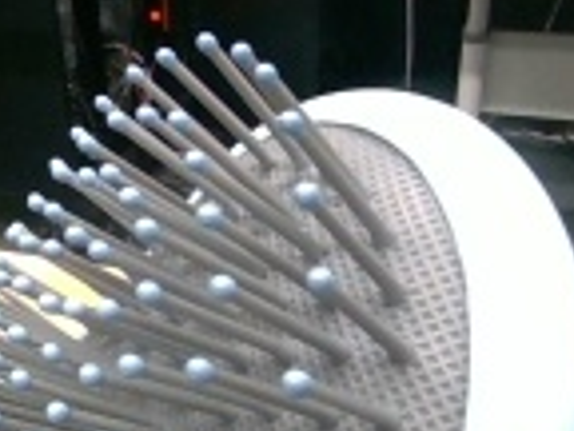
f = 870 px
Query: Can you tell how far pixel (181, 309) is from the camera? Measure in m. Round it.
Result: 0.09
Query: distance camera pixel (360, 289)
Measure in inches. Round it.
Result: 3
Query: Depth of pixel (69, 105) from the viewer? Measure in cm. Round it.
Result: 162
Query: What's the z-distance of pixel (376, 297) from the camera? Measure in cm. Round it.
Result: 9
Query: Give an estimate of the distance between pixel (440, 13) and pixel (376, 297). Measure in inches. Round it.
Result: 61
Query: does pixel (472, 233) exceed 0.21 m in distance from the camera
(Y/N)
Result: N
